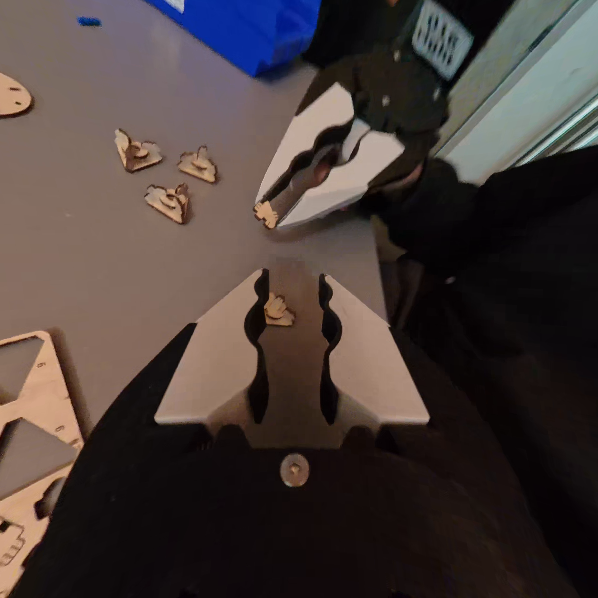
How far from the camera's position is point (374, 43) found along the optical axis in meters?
1.771

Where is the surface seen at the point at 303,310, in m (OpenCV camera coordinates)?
(0.004, 0.009, 0.201)

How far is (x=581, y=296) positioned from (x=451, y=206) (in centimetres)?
15.3

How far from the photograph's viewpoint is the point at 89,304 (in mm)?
139

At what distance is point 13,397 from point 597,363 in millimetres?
352

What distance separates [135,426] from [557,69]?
3156 millimetres

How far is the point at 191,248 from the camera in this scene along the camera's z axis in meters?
0.184

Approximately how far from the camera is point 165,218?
187 millimetres

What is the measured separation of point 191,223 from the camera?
19.4cm

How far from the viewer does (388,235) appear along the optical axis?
1.154 feet

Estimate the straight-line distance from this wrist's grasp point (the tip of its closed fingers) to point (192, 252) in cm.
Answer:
8.5

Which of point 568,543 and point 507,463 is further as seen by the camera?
point 568,543

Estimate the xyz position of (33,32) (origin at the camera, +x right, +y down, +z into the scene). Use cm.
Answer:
(-23.3, -23.3, 22.0)

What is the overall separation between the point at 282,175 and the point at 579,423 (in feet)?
0.858

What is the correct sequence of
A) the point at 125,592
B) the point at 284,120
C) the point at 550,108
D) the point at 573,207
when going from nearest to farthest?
the point at 125,592 < the point at 573,207 < the point at 284,120 < the point at 550,108

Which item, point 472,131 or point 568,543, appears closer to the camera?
point 568,543

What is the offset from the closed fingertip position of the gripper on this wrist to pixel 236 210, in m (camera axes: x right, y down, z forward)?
(-0.055, -0.064, 0.070)

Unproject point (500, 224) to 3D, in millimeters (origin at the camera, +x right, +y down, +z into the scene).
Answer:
(231, -86, 288)

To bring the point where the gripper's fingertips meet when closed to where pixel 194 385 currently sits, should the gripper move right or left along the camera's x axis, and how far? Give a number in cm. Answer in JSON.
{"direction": "left", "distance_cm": 3.0}

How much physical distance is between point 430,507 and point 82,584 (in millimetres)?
57

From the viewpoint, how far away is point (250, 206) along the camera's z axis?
23.3cm

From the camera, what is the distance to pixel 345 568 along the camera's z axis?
39 millimetres

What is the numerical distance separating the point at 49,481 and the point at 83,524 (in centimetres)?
8.4

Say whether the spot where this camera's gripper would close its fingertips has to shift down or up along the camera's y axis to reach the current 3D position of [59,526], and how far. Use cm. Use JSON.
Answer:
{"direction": "down", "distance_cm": 5.6}

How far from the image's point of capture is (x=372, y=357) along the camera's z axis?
0.081 metres

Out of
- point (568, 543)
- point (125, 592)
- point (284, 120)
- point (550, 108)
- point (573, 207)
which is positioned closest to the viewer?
point (125, 592)

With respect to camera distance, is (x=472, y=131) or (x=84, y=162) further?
(x=472, y=131)
